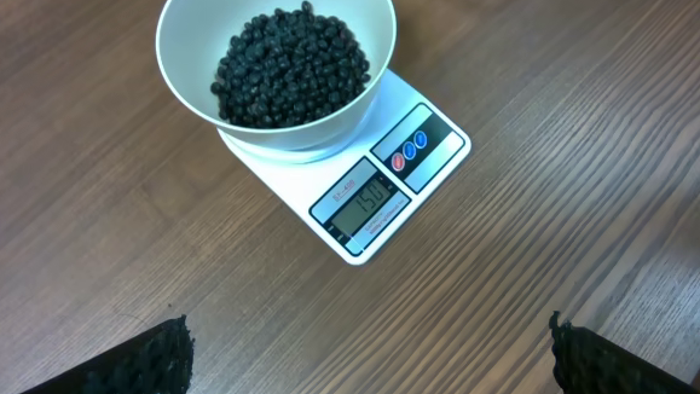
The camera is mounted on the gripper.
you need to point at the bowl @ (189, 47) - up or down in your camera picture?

up

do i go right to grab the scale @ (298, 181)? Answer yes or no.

no

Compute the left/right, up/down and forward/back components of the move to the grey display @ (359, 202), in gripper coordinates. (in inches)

left 0.7 inches / down 2.7 inches / forward 8.6 inches

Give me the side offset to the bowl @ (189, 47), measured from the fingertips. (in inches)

left 5.8 inches

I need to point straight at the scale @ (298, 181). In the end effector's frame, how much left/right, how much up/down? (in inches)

left 2.7 inches / down 2.1 inches

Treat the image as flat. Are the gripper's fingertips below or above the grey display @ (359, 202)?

below

